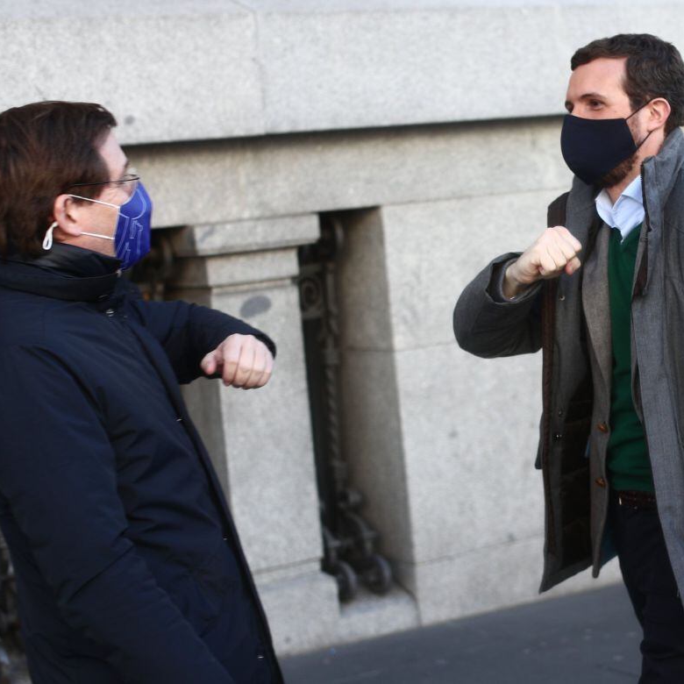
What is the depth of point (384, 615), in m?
5.320
